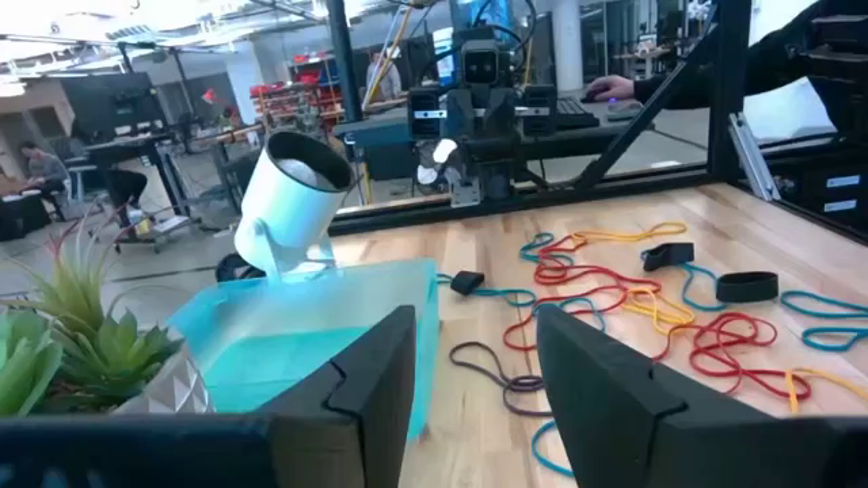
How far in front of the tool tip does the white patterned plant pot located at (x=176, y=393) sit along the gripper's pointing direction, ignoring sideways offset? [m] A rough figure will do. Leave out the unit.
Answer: 0.08
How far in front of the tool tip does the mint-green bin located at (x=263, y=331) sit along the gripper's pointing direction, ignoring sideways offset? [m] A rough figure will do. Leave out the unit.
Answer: 0.25
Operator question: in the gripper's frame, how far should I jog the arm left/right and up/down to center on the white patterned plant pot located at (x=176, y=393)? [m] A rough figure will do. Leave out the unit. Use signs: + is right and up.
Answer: [-0.14, -0.09]
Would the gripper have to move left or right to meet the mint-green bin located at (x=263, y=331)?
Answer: left
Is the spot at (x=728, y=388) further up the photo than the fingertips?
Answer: no
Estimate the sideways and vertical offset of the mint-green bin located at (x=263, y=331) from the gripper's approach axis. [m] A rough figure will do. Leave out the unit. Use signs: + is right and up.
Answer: [-0.17, -0.15]
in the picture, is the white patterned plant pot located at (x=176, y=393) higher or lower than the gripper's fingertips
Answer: lower
